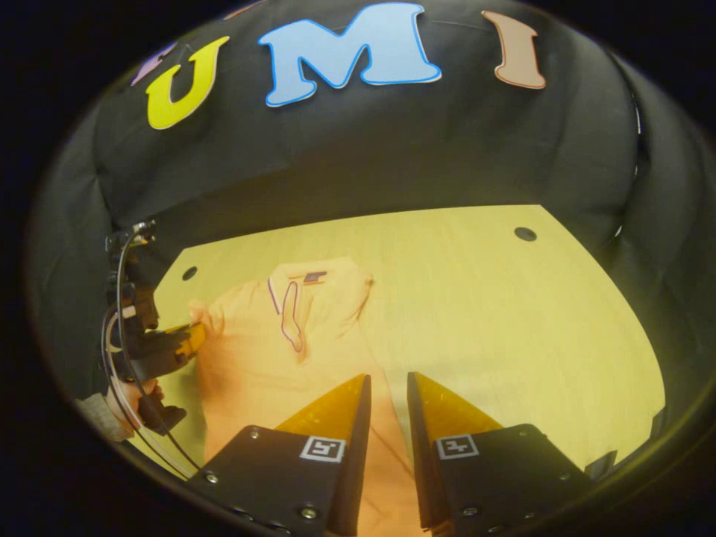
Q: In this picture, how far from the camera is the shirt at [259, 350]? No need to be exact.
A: 33 centimeters
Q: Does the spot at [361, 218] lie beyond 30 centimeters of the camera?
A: yes
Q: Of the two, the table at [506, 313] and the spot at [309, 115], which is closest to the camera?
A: the table at [506, 313]
